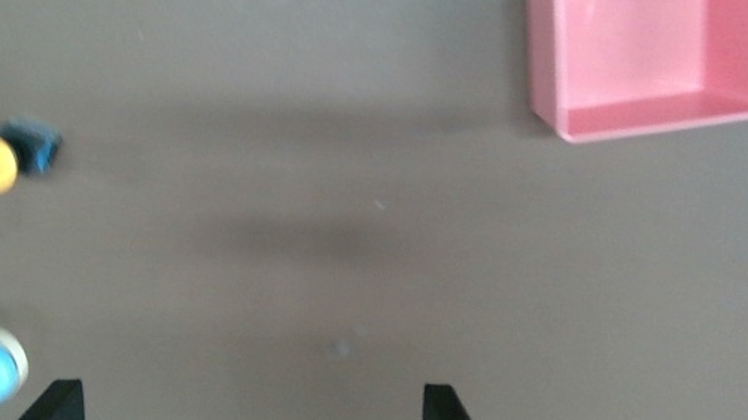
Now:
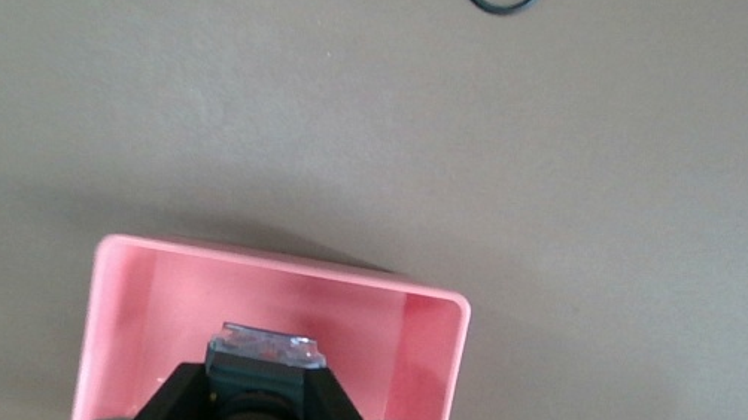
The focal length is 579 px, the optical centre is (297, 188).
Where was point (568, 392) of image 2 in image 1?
out of view
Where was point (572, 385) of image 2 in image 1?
out of view
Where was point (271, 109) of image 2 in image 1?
out of view
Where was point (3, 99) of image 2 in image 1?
out of view
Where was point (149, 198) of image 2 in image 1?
out of view
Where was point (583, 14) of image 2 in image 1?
out of view
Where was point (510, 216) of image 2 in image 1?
out of view
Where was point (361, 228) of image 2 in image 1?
out of view
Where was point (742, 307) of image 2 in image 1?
out of view
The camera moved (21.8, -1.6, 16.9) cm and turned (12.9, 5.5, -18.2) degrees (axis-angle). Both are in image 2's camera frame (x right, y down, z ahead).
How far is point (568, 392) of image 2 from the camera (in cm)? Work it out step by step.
Same point in image 1: out of view, so can't triangulate
Depth ≈ 29.4 cm
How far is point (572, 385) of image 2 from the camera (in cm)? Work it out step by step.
Same point in image 1: out of view, so can't triangulate
Depth ≈ 29.4 cm
